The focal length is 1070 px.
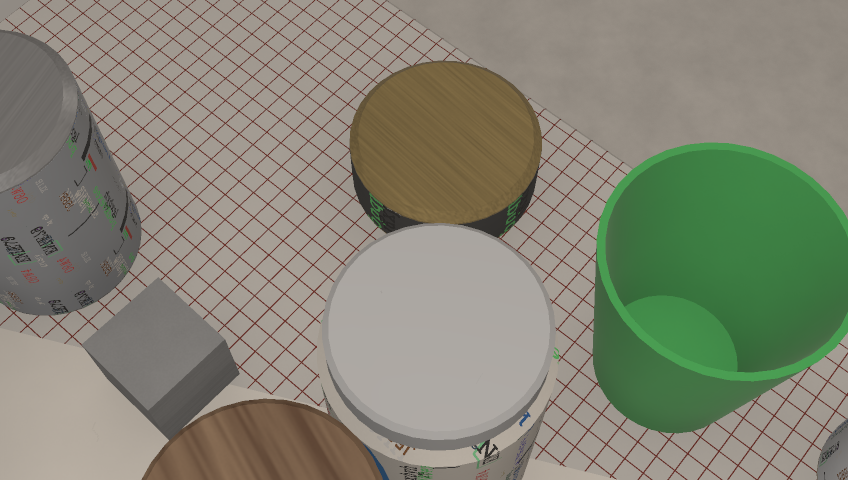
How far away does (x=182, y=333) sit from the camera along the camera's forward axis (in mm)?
420

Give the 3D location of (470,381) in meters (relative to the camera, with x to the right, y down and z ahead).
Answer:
(0.014, 0.042, 0.317)

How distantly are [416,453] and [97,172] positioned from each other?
178 mm

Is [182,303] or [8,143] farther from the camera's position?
[182,303]

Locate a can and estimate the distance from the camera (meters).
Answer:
[445, 149], 0.465 meters

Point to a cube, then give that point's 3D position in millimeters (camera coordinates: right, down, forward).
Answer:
(163, 357), at (-101, 46, 415)

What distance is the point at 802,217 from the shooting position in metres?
0.391

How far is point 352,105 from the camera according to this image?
1.696 ft

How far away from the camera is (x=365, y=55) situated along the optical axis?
1.740 feet

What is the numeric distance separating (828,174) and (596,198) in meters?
0.949

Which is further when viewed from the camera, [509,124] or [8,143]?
[509,124]

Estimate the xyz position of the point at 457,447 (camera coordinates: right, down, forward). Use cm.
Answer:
(1.0, 6.2, 31.9)

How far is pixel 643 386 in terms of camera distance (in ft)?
1.290

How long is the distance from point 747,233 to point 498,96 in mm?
127

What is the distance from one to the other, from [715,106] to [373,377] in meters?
1.158

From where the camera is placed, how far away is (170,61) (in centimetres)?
52.8

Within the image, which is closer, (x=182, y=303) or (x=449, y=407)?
(x=449, y=407)

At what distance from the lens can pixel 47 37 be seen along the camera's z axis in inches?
21.03

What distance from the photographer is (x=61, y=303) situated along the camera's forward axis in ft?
1.485
